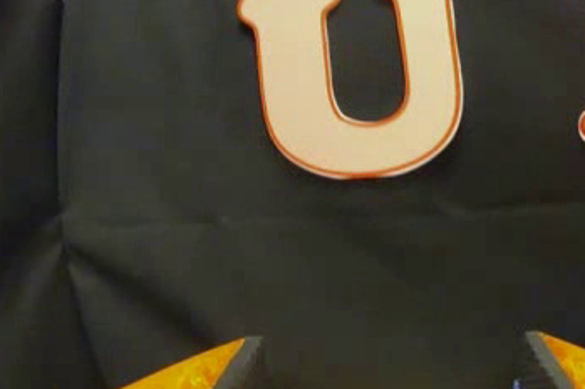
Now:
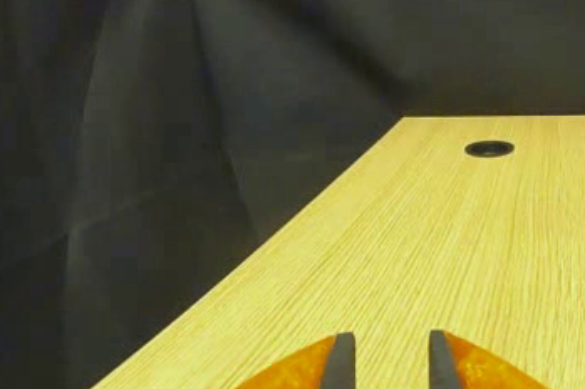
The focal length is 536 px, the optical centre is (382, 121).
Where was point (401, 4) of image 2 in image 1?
[249, 310]
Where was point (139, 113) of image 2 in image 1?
[29, 385]
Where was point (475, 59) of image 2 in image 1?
[315, 359]
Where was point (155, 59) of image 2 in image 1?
[41, 342]
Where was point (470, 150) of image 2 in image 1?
out of view
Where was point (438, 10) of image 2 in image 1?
[280, 318]
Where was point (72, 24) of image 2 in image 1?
out of view
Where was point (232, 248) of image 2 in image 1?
out of view
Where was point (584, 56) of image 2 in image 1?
[414, 359]
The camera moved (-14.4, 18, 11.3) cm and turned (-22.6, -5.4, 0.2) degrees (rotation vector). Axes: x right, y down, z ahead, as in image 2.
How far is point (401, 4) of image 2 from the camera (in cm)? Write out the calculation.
Match in image 1: (249, 310)
Lens distortion: too large to triangulate
Depth by eye ≈ 67.5 cm
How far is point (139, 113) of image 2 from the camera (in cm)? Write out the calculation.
Match in image 1: (29, 385)
Lens distortion: too large to triangulate
Depth by eye ≈ 58.3 cm
